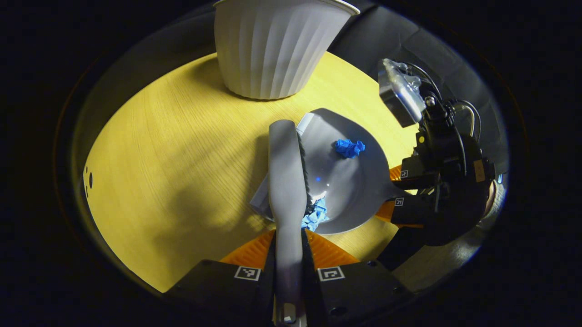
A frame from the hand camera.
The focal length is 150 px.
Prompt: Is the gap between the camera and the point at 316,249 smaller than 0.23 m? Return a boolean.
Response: true

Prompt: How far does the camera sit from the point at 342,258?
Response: It's 0.077 m away.

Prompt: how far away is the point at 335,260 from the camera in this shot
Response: I'd estimate 0.075 m.

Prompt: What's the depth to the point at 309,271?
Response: About 0.069 m from the camera.

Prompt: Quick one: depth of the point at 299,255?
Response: It's about 0.086 m away.

